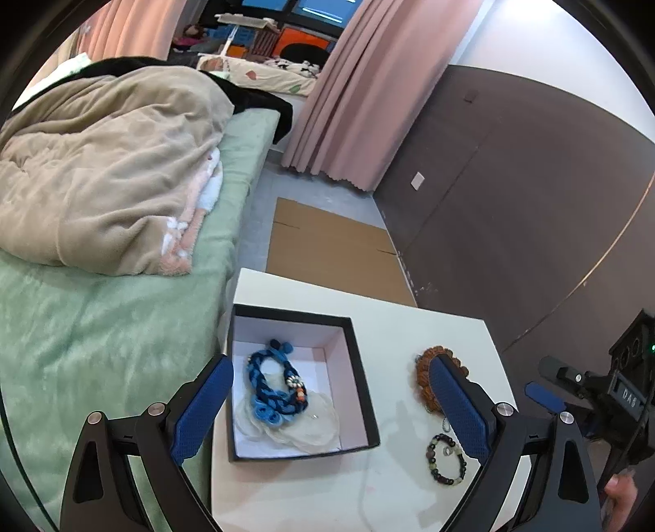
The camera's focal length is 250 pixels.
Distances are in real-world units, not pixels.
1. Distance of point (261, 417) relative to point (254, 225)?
99.9 cm.
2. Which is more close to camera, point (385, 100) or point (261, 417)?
Point (261, 417).
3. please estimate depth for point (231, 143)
54.2 cm.
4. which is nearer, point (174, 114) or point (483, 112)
Point (174, 114).
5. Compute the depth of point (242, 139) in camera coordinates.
58.3 cm.
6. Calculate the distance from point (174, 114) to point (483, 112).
124.7 cm.
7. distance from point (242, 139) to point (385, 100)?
111.1 cm.
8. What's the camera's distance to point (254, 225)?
106.1 cm.
